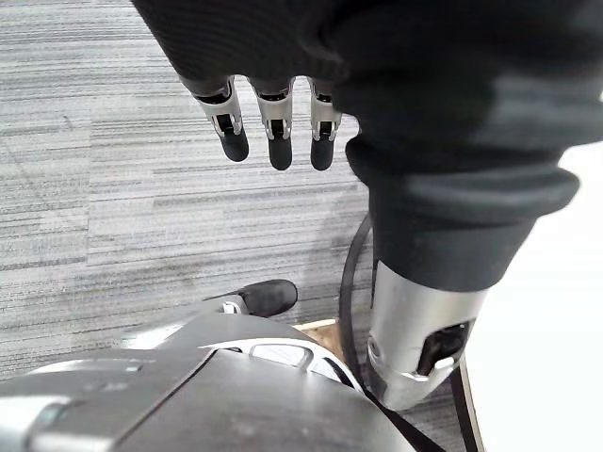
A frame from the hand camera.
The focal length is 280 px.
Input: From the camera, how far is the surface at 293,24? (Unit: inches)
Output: 2.4 in.
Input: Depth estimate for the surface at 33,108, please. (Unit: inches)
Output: 24.2 in or so.
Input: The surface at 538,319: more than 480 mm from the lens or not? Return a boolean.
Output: False
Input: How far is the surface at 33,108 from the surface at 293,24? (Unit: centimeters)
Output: Best guess: 84.6 cm.
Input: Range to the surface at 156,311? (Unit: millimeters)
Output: Estimated at 548 mm.
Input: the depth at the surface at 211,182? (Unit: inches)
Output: It's roughly 24.0 in from the lens.
